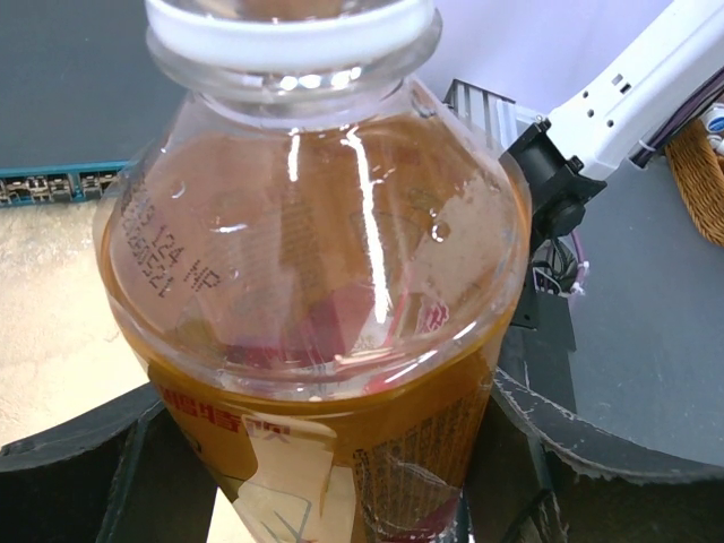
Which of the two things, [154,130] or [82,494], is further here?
[154,130]

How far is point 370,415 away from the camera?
66 mm

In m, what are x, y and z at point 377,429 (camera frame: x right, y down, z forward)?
(0.002, 0.022, 0.069)

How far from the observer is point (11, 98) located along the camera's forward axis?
1.376ft

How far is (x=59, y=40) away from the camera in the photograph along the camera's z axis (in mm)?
474

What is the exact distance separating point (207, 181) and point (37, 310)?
38.0 cm

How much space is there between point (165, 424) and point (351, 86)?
0.071 metres

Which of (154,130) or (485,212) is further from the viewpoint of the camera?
(154,130)

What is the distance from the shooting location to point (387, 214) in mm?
67

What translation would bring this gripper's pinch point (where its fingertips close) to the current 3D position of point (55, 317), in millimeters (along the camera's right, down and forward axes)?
(-227, 10, 223)

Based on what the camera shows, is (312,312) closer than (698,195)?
Yes

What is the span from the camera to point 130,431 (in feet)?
0.272

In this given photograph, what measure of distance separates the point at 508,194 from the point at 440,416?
0.125ft

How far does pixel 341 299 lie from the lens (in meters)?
0.064

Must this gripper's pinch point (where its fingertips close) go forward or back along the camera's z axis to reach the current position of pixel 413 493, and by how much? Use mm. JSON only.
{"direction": "back", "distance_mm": 56}

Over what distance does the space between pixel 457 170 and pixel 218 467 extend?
0.066m

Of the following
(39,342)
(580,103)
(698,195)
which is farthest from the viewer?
(698,195)

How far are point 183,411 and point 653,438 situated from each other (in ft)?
1.690

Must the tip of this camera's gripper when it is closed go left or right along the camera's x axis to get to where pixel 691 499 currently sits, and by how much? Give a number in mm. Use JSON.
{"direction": "right", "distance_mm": 35}

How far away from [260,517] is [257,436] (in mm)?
39

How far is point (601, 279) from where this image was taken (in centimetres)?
56.8

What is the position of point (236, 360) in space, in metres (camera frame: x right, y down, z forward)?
(-0.016, 0.011, 0.062)

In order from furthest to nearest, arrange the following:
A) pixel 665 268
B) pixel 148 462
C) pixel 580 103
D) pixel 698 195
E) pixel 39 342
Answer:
pixel 698 195
pixel 665 268
pixel 580 103
pixel 39 342
pixel 148 462

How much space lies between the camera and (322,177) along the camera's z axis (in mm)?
65

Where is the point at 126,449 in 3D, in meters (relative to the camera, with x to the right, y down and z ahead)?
(-0.038, 0.029, 0.079)

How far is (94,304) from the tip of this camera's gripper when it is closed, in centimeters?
31.3

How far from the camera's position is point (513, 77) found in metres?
0.702
